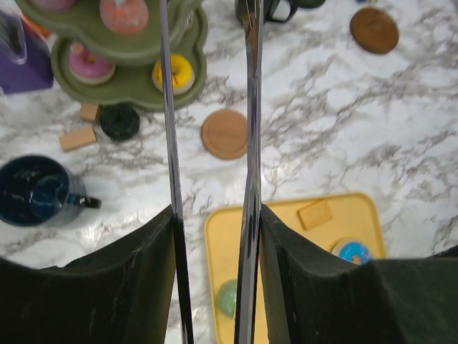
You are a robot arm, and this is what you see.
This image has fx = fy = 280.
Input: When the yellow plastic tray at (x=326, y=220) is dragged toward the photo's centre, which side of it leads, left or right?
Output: left
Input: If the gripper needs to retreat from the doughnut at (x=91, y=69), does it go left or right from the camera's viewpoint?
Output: right
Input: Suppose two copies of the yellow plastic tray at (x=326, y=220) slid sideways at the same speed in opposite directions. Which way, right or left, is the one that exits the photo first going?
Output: right
